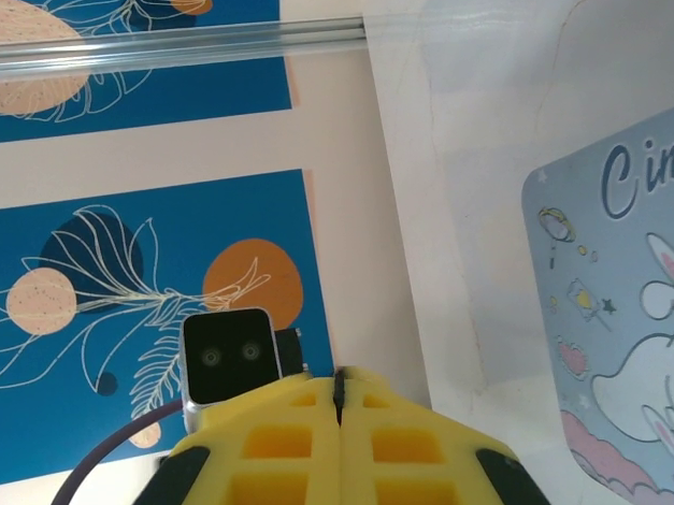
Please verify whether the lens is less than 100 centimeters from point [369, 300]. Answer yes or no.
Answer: yes
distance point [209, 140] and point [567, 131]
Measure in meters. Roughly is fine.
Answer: Around 0.59 meters, point to point.
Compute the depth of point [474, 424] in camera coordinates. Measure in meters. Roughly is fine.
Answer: Close to 0.47 meters.
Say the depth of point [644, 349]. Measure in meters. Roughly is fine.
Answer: The camera is 0.14 meters from point [644, 349].
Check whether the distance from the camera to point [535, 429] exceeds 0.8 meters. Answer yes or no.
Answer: no
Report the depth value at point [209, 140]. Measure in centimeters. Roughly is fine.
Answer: Around 71 centimeters.
